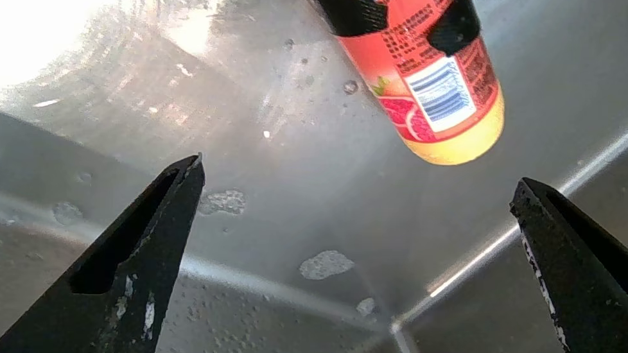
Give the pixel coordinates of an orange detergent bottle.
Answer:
[423,70]

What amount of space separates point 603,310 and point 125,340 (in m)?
0.09

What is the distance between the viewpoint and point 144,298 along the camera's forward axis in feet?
0.27

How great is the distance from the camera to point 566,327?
9.0cm

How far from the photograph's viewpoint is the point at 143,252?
0.08 meters

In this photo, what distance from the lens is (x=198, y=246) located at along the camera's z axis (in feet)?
0.85

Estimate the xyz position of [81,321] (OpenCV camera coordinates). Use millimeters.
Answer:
(-37, 23, 66)

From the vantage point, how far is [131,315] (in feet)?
0.25

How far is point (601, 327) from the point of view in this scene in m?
0.08

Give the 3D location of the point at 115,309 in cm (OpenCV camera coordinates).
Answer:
(-3.4, 2.3, 7.0)

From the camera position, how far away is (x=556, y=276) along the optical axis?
95mm

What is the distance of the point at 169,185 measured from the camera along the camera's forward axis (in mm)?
105
